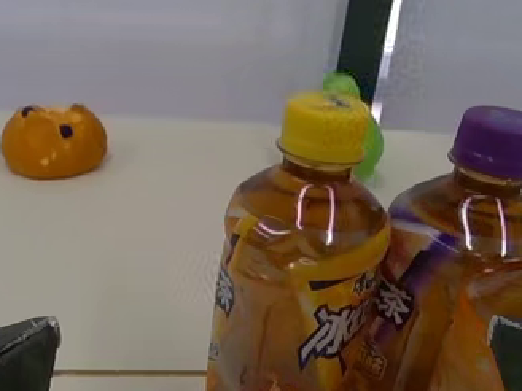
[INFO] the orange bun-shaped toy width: 81 millimeters
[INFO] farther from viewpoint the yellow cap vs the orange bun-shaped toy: the orange bun-shaped toy
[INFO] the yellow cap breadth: 27 millimeters
